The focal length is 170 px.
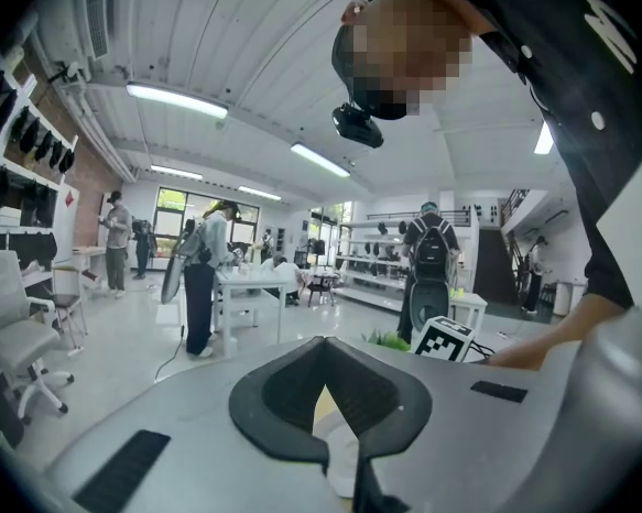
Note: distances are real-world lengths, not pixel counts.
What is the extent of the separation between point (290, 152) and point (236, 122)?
3.995 ft

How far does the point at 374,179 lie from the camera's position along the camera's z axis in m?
3.508

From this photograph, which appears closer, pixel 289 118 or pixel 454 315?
pixel 289 118

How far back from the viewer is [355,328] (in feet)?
7.560

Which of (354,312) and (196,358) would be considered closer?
(196,358)

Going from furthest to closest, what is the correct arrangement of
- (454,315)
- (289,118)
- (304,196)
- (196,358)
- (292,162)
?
1. (304,196)
2. (292,162)
3. (454,315)
4. (289,118)
5. (196,358)

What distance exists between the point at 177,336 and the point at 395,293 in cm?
414.1

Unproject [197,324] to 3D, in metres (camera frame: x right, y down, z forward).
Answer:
(-1.065, 0.588, 1.190)

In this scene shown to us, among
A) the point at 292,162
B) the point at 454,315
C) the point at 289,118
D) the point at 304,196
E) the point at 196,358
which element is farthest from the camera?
the point at 304,196

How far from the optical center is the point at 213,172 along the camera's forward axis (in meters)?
3.265

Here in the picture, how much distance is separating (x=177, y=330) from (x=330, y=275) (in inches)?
99.51

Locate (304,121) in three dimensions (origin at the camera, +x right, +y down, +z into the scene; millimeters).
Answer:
(-232, -1884, 1937)

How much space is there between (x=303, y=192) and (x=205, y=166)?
2611 mm

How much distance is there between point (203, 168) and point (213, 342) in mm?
3680

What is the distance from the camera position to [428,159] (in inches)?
91.02

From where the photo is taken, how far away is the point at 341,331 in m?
2.166

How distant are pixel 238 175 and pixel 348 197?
2918 mm

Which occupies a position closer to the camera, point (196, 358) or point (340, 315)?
point (196, 358)

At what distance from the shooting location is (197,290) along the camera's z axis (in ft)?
3.883

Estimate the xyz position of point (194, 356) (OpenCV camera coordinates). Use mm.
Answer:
(-1147, 907, 1161)

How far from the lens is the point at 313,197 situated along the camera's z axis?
482.0 centimetres

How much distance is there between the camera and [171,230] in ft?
13.020

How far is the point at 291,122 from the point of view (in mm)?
1967
